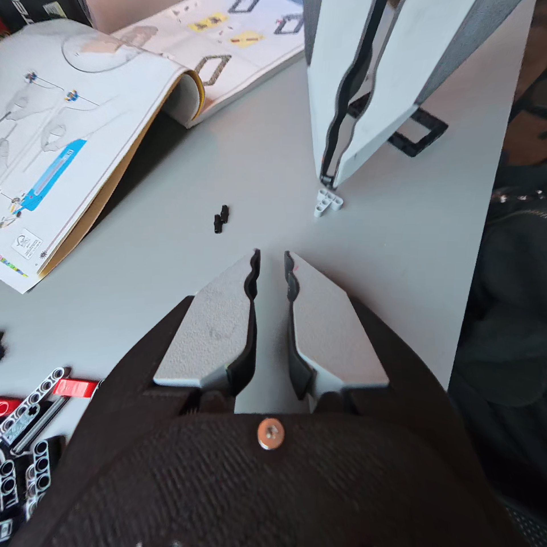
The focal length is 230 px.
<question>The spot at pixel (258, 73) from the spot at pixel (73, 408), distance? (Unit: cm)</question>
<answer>about 34.7 centimetres</answer>
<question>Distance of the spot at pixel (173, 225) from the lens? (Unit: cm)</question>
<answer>about 18.9 centimetres</answer>
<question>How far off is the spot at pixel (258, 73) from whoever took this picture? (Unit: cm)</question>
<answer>about 26.1 centimetres</answer>
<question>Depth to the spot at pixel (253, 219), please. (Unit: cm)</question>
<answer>about 19.3 centimetres</answer>
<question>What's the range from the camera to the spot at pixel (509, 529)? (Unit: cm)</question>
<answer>about 4.1 centimetres</answer>
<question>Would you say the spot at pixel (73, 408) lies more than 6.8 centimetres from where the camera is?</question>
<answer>yes</answer>
